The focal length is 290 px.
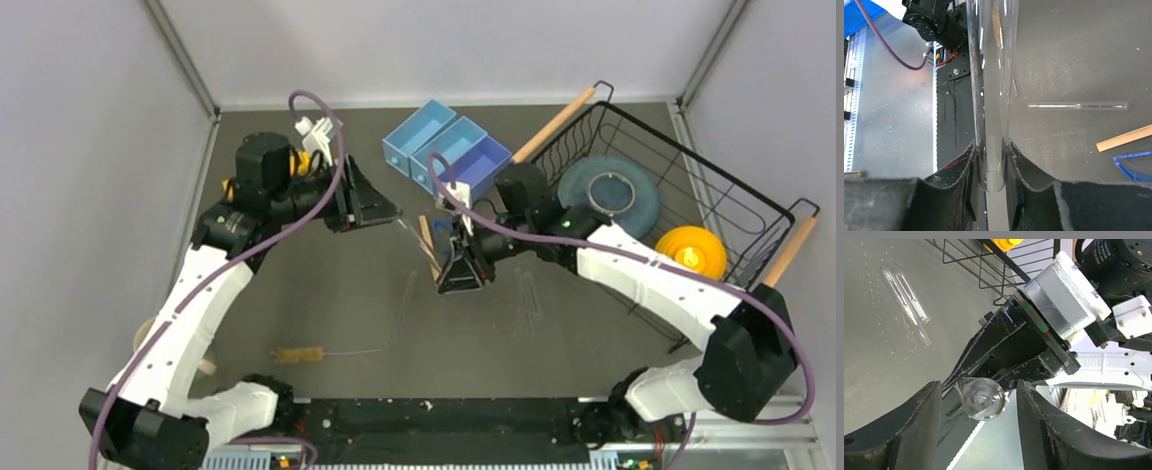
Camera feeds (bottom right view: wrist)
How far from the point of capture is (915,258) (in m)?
0.500

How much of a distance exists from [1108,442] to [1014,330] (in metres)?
0.154

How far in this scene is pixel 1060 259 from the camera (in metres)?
0.170

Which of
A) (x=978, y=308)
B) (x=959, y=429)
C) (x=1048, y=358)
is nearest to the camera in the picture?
(x=1048, y=358)

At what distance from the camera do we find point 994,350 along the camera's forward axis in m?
0.241

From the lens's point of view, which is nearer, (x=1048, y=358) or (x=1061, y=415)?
(x=1061, y=415)

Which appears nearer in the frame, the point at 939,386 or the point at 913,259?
the point at 939,386

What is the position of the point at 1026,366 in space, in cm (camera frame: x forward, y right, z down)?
(23.0, 2.2, 1.0)

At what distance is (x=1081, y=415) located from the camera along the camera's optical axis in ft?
3.542

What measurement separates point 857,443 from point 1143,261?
0.216 metres

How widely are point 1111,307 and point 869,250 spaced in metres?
0.358

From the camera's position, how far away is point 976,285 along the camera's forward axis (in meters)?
0.654

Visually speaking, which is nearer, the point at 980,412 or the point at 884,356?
the point at 980,412

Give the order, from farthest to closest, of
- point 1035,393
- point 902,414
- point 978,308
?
point 978,308, point 1035,393, point 902,414

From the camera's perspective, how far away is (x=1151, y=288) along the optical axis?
0.252 metres

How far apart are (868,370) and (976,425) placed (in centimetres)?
29.5

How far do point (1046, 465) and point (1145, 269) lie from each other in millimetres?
185

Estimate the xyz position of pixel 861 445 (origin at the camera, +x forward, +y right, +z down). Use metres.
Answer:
(0.065, -0.032, 0.021)

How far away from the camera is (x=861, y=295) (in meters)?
0.408

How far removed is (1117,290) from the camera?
0.242 metres

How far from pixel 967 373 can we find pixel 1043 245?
569mm

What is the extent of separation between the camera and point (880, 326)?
436 millimetres

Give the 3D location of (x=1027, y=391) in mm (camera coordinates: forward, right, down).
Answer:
(129, 13, 16)
